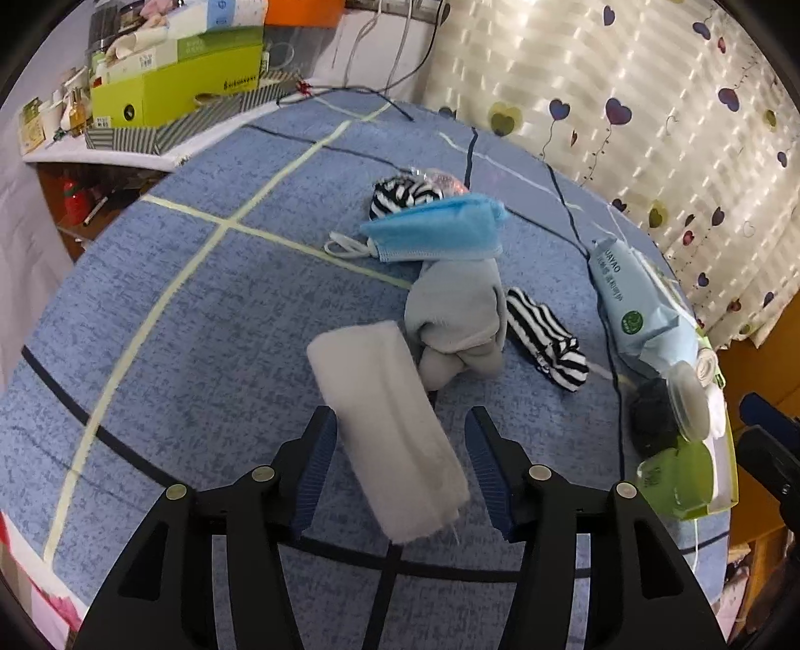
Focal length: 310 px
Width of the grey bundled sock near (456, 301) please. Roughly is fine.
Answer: ~2 in
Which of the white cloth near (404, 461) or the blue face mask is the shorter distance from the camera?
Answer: the white cloth
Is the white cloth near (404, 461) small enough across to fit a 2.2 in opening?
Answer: yes
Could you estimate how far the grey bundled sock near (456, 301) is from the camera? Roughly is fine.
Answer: ~6 in
